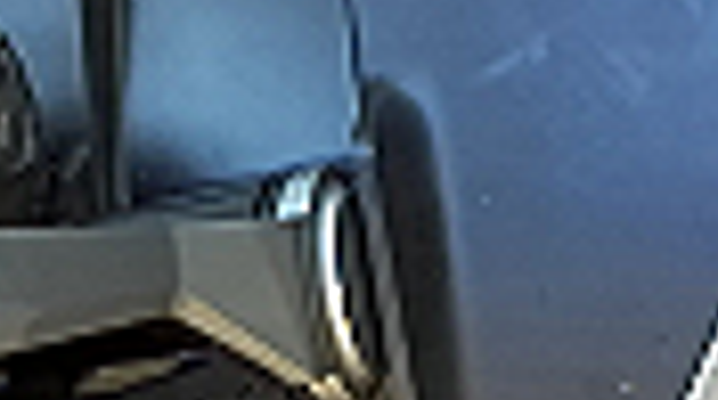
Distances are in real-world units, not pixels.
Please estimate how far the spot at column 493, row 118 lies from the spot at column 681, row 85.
roughly 92 mm

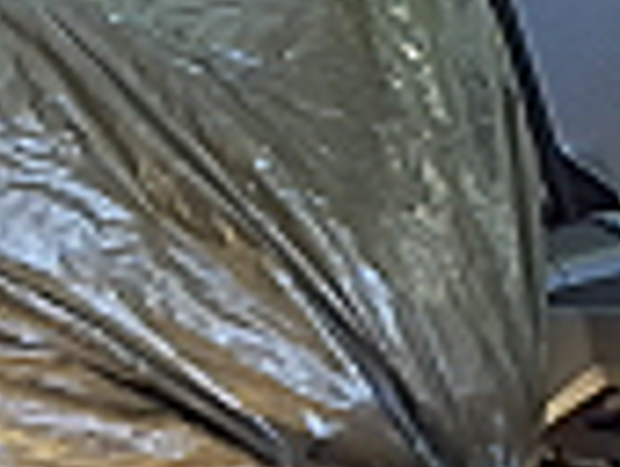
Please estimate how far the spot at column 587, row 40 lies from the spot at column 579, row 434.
roughly 360 mm

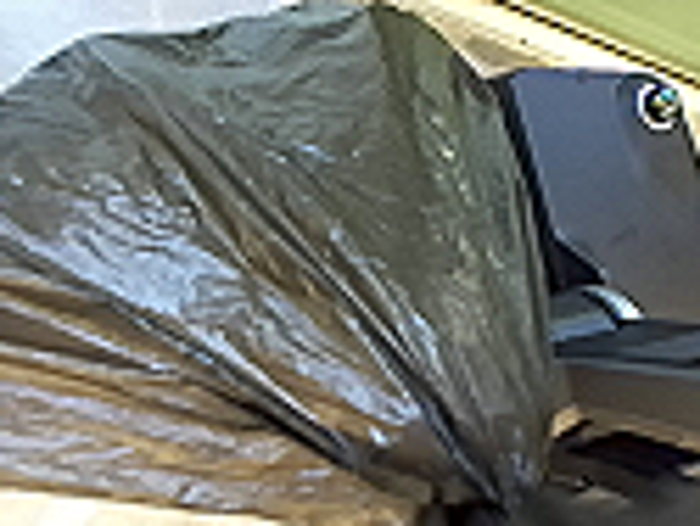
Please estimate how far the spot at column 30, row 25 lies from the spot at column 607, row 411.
roughly 776 mm

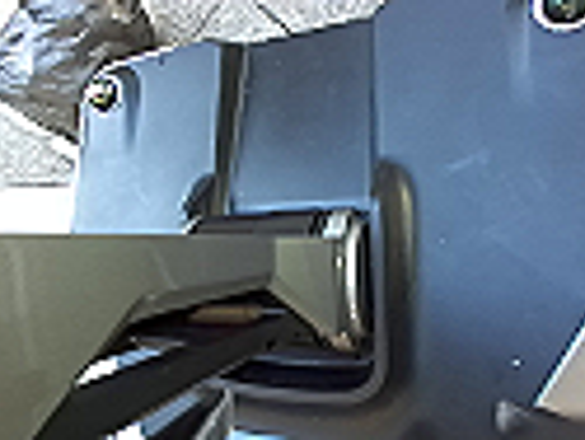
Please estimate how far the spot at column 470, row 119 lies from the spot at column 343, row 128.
roughly 140 mm

